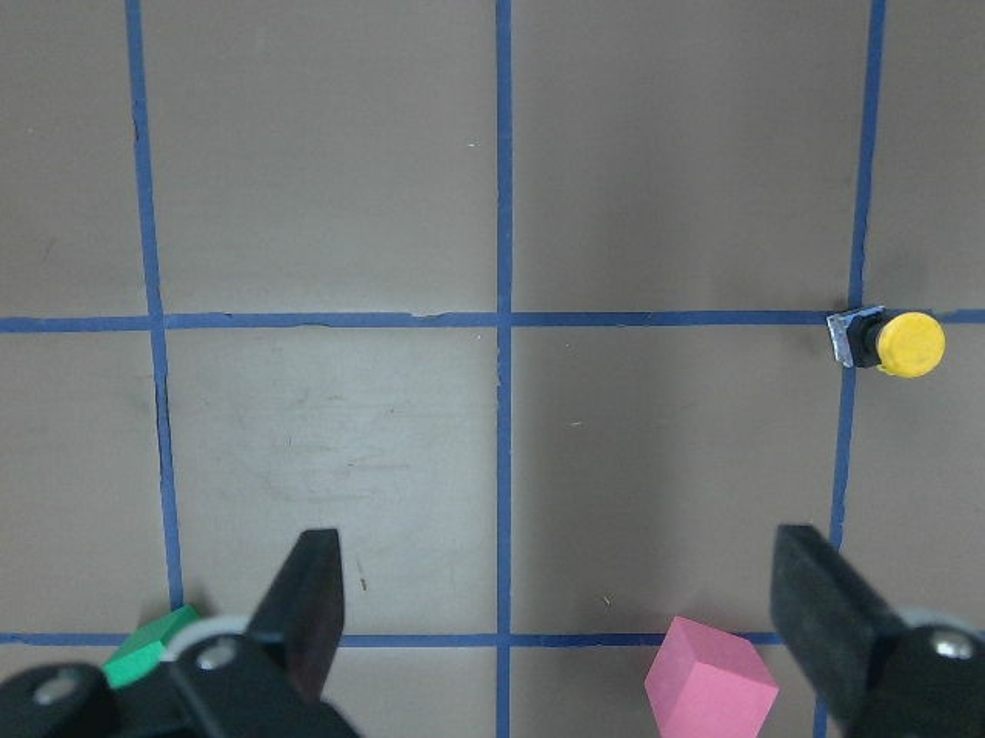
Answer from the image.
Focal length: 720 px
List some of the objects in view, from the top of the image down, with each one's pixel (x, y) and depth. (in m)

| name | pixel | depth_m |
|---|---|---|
| yellow and black button | [910, 345] | 0.417 |
| pink block | [704, 681] | 0.466 |

